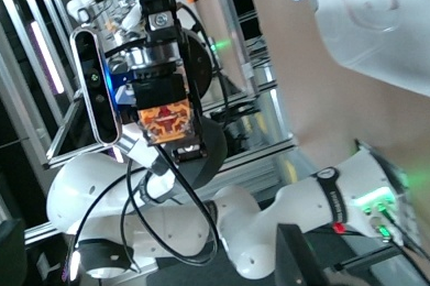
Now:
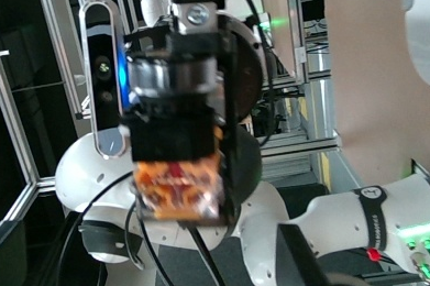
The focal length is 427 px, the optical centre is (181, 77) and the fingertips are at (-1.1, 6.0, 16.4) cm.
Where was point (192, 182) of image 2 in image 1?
[176, 116]
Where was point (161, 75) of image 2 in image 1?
[146, 54]
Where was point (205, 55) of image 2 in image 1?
[170, 40]
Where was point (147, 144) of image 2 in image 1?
[146, 98]
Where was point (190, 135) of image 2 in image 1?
[170, 87]
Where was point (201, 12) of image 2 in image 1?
[163, 17]
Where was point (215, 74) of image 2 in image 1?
[178, 53]
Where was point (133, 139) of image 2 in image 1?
[137, 96]
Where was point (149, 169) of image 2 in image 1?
[149, 114]
